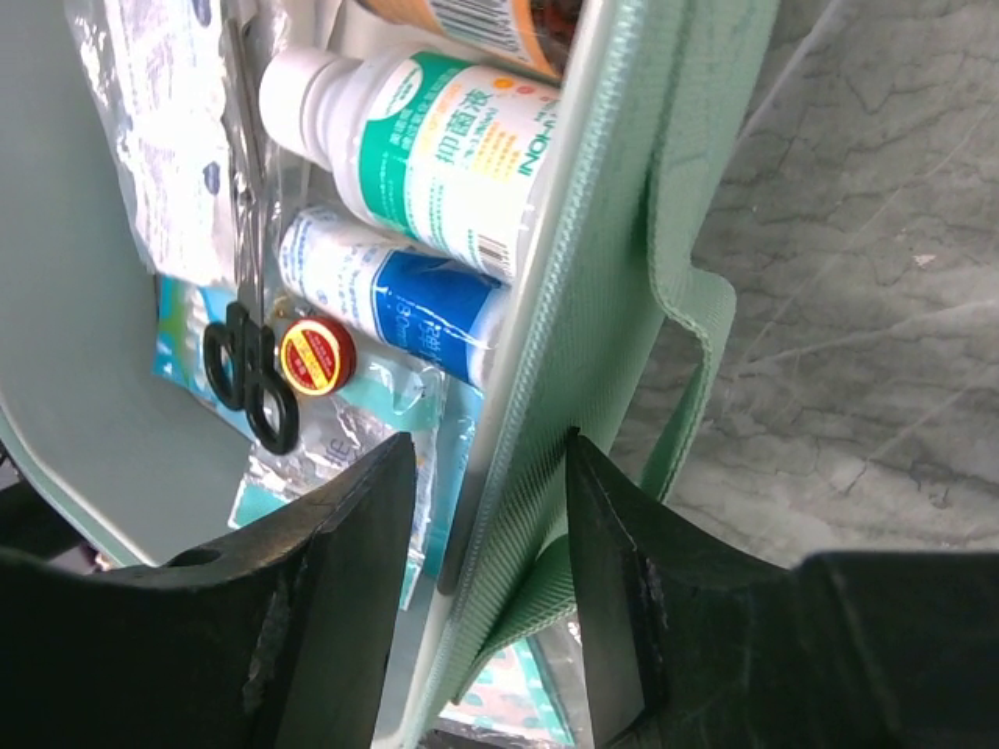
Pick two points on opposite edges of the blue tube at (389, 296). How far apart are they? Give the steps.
Real span ≈ 2.8 cm
Endpoints: (372, 337), (410, 251)
Apparent span = √((410 − 372)² + (337 − 251)²) = 94 px
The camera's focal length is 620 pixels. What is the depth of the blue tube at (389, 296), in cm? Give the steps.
Distance from the camera = focal length × real span / apparent span = 620 × 2.8 / 94 = 18.5 cm
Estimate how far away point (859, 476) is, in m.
0.158
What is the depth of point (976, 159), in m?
0.123
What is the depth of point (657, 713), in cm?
6.6
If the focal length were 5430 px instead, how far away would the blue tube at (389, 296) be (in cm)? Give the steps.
Distance from the camera = focal length × real span / apparent span = 5430 × 2.8 / 94 = 161.7 cm
